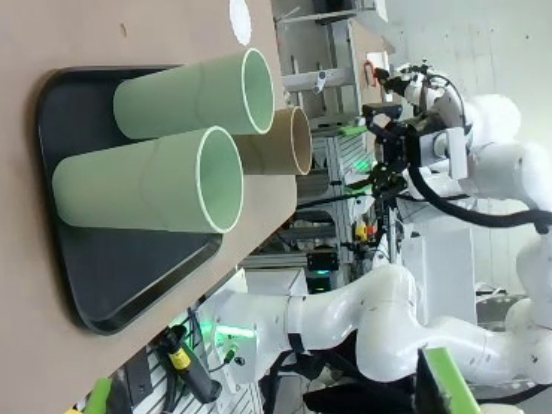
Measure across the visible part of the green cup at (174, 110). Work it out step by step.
True span ≈ 17.0 cm
Endpoints: (118, 125), (272, 87)
Span in pixels = √((272 − 118)² + (125 − 87)²) = 159 px
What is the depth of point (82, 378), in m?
0.48
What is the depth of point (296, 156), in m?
0.71
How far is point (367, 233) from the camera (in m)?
2.72
